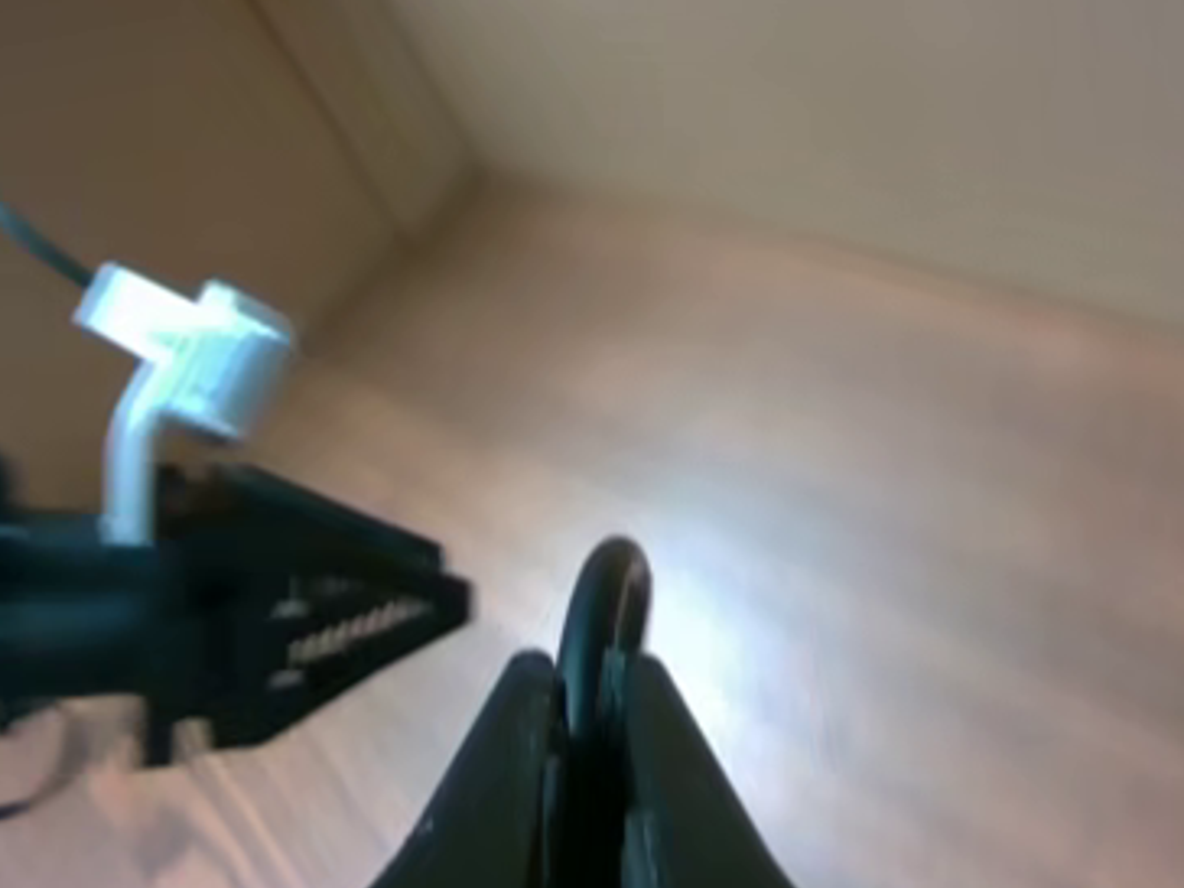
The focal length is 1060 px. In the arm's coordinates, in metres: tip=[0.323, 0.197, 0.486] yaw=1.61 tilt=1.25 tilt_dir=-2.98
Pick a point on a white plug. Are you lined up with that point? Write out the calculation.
White plug: at (206, 339)
Where the gripper would land if it went straight down: below the image
Offset right in the image ≈ -0.149 m
Offset up in the image ≈ 0.167 m
Image right, in the arm's axes = (cos(yaw), sin(yaw)) = (cos(1.61), sin(1.61)) = (-0.039, 0.999)
Image up, in the arm's axes = (-sin(yaw), cos(yaw)) = (-0.999, -0.039)
Move = offset right × image right + offset up × image up = -0.149 × (-0.039, 0.999) + 0.167 × (-0.999, -0.039) = (-0.161, -0.155) m
Goal = tip + move = (0.323, 0.197) + (-0.161, -0.155) = (0.162, 0.042) m
Length of the move = √((-0.161)² + (-0.155)²) = 0.223 m
Lined up (within 0.02 m)? 0.223 ≥ 0.02, so no
